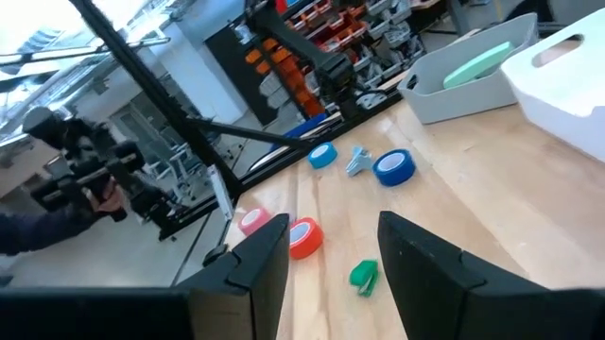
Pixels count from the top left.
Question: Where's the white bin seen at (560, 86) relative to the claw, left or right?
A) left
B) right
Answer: B

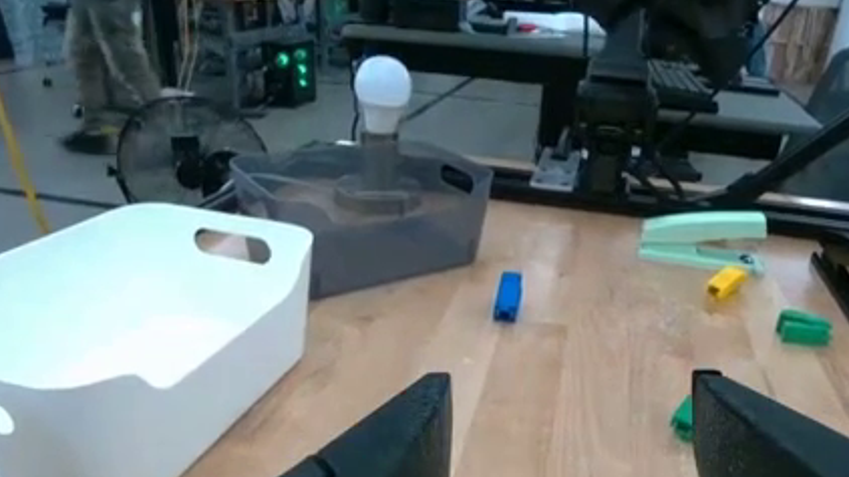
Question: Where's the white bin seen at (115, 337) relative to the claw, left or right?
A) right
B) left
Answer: B

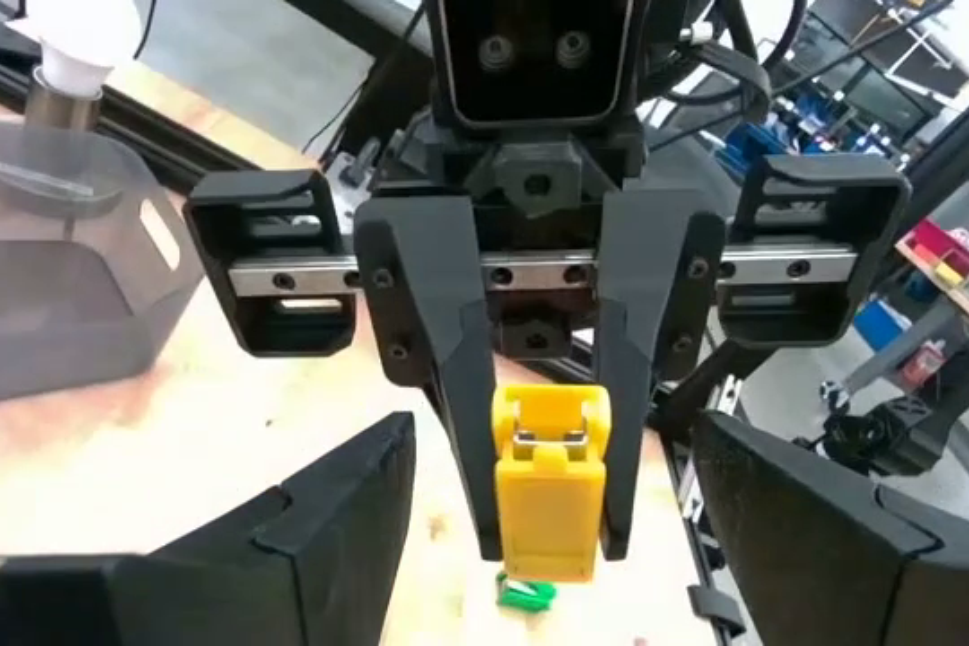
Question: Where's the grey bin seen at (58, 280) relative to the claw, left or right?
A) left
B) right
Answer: A

